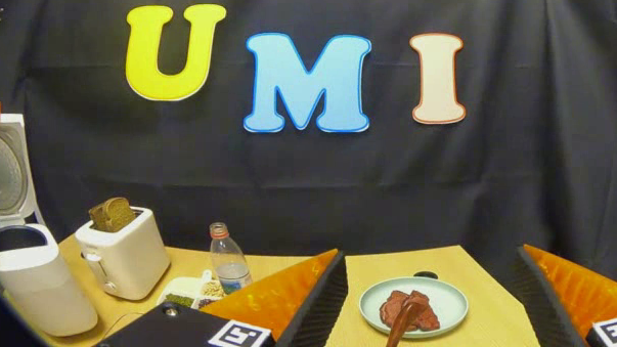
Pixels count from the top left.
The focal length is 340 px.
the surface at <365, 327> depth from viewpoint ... 21.5 inches
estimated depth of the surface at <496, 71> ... 34.2 inches
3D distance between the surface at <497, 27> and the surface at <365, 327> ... 40.8 inches
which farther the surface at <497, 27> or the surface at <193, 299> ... the surface at <497, 27>
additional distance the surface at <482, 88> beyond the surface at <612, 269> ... 10.9 inches
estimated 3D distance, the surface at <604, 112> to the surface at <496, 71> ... 15.1 inches
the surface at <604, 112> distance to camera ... 24.3 inches
